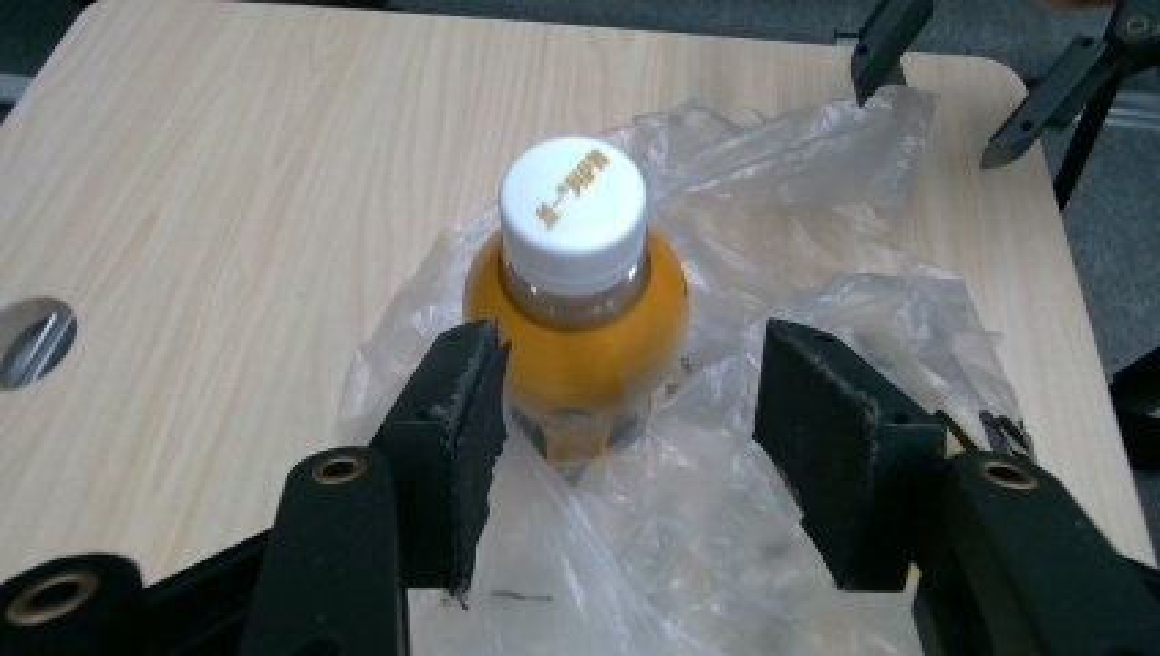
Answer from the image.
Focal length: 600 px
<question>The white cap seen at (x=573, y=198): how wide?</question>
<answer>The breadth of the white cap seen at (x=573, y=198) is about 2.7 cm.</answer>
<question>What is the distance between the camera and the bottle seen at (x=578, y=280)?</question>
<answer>The estimated depth of the bottle seen at (x=578, y=280) from the camera is 11.8 cm.</answer>
